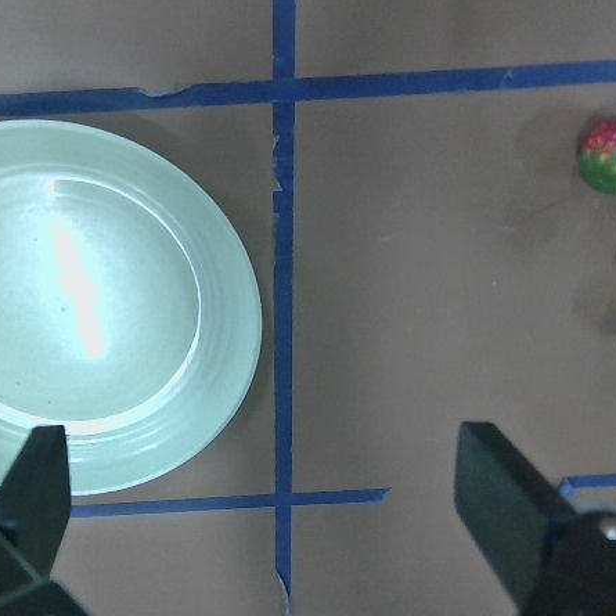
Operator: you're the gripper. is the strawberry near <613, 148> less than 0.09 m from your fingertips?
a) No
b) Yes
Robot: a)
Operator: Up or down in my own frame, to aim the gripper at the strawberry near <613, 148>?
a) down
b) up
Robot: b)
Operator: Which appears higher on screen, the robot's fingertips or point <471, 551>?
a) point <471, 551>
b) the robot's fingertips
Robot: b)
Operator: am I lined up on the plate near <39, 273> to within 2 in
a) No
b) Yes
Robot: a)
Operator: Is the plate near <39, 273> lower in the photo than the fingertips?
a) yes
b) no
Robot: b)
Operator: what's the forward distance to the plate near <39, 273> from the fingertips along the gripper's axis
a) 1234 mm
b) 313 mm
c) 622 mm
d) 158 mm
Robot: d)
